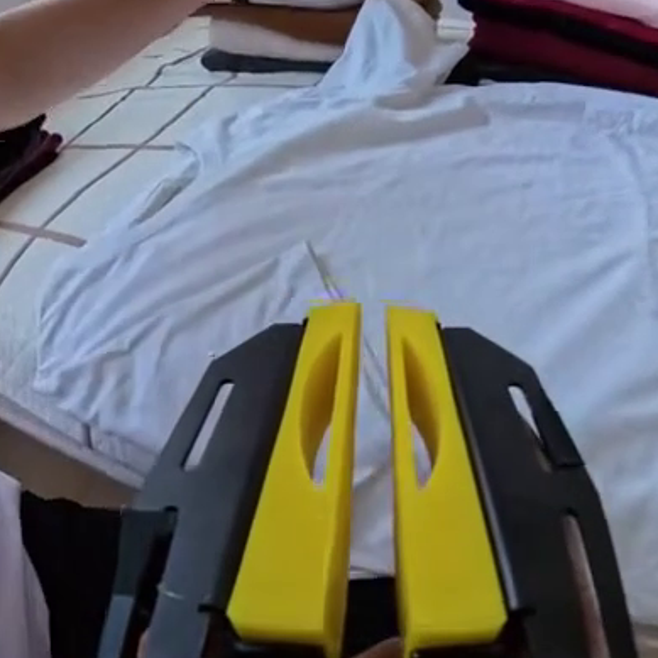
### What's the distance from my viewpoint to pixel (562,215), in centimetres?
38.9 centimetres, roughly.

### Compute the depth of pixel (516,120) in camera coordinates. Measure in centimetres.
Around 50.0 centimetres.

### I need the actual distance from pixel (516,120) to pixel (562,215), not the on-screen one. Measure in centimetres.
18.0 centimetres or so.

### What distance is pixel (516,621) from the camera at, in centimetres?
It's roughly 5.5 centimetres from the lens.

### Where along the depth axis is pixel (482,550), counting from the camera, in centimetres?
It's roughly 6.4 centimetres from the lens.

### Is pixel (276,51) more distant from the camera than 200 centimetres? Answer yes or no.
No.

